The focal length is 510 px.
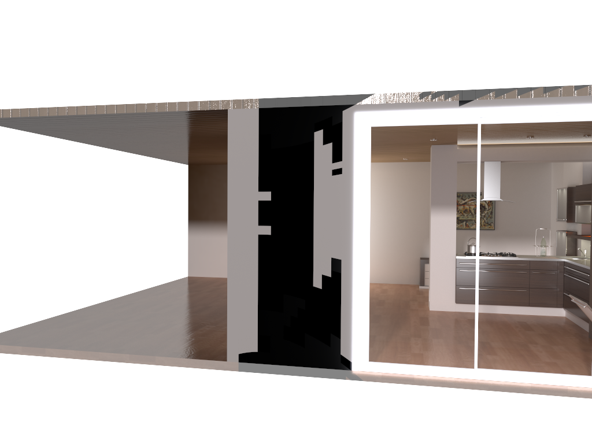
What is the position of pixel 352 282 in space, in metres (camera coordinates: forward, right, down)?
(5.21, 0.57, 0.61)

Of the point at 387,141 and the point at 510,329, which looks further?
the point at 387,141

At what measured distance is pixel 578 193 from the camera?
315 inches

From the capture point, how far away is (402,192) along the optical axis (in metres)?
11.3

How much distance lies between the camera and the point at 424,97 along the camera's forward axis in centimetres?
502

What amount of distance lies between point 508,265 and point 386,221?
3.68 metres

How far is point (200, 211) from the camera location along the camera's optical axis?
1235 centimetres

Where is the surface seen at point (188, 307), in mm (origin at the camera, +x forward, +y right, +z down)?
(8550, -1798, 1422)

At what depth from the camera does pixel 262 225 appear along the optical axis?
5.40m

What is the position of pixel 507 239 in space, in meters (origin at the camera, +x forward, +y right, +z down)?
(10.89, 4.50, 0.36)

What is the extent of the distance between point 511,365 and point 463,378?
0.80m

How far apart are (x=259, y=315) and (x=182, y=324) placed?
7.50 feet

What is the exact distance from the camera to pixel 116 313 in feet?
26.4

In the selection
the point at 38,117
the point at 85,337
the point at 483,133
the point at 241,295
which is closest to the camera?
the point at 241,295

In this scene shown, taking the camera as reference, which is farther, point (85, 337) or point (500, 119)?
point (85, 337)

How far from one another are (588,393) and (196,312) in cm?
545

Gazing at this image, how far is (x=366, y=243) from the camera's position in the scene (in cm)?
520

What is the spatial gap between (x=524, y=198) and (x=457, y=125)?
529 centimetres

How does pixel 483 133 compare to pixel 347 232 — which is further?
pixel 483 133

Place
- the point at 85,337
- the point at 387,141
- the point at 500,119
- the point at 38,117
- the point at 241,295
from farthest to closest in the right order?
the point at 387,141, the point at 85,337, the point at 38,117, the point at 241,295, the point at 500,119

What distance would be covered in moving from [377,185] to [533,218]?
10.9 ft

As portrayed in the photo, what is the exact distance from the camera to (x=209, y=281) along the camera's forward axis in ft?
38.2

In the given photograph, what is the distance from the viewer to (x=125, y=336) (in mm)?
6583
